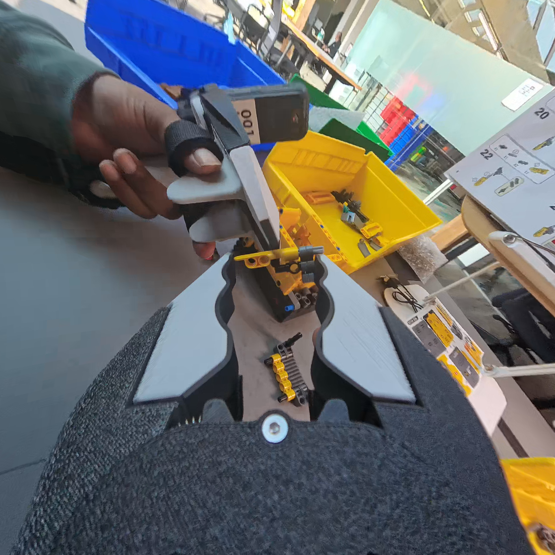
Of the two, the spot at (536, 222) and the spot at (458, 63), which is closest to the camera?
the spot at (536, 222)

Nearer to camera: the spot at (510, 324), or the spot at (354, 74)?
the spot at (510, 324)

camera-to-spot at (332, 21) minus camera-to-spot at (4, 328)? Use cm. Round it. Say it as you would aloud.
four hundred forty-seven centimetres

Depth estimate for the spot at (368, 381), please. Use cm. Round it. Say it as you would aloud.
seven centimetres

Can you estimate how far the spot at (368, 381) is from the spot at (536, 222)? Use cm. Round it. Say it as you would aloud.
thirty-three centimetres

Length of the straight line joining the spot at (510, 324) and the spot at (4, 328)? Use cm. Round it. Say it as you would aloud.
two hundred fifty-seven centimetres

